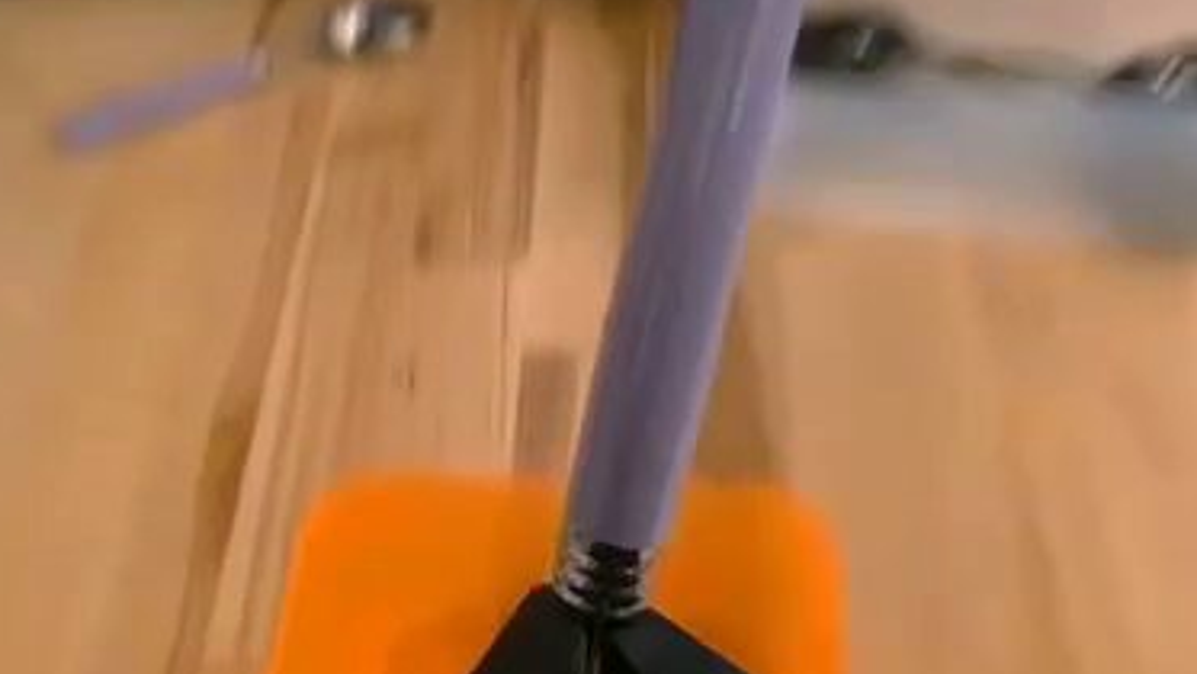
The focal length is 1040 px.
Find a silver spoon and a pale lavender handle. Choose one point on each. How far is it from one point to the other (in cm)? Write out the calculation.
Silver spoon: at (373, 24), depth ~ 44.9 cm
Pale lavender handle: at (158, 104), depth ~ 44.0 cm
Difference in the image plane ~ 9.8 cm
Depth difference = 44.9 - 44.0 = 0.9 cm
Straight-line distance = sqrt(difference in the image plane**2 + depth difference**2) = sqrt(9.8**2 + 0.9**2) = 9.8 cm
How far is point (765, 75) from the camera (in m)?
0.09
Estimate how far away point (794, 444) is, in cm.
32.4
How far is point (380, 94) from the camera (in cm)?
42.7
